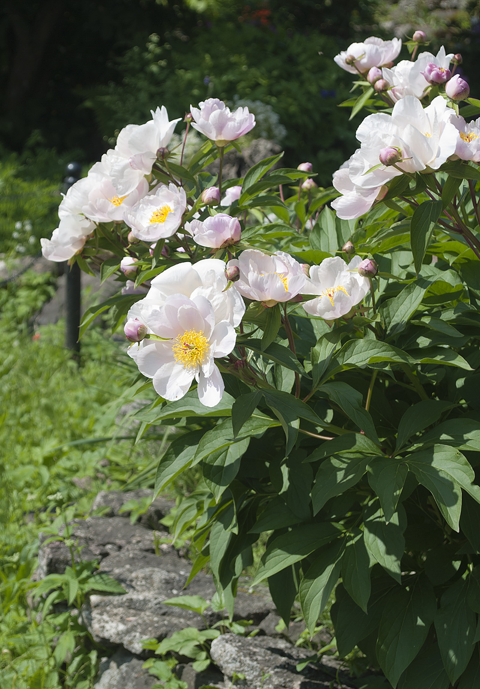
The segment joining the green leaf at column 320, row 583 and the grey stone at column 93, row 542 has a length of 67.8 centimeters.
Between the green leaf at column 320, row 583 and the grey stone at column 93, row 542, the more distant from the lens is the grey stone.
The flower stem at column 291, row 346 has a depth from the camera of 99.2 centimeters.
